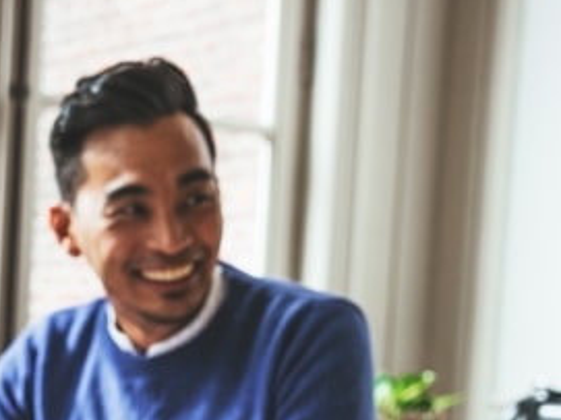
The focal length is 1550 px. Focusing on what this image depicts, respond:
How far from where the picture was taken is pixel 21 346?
2157 mm

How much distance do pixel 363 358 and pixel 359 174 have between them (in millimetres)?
1617

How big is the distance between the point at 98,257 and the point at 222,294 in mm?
172

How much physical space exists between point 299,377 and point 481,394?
5.96 ft

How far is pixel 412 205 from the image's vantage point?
143 inches

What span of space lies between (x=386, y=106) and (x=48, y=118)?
81 centimetres

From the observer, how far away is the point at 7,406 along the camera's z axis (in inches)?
83.2

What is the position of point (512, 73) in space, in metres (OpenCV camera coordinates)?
(0.51, -0.31, 3.60)

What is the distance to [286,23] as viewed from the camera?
11.5 feet

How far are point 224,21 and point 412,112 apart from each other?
0.48 m

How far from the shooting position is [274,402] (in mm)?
1937

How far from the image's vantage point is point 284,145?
353 centimetres

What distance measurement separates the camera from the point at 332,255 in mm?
3511

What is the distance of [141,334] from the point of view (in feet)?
6.78

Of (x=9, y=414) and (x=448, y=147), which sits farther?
(x=448, y=147)

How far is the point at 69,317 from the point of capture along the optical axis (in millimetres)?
2186

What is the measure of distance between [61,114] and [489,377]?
5.94 ft

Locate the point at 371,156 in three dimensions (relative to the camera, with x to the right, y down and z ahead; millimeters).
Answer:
(200, -121, 3542)

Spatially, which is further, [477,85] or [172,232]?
[477,85]

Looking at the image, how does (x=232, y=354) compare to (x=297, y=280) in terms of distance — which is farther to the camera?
(x=297, y=280)

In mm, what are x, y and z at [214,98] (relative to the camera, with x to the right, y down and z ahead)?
(-148, -250, 3486)
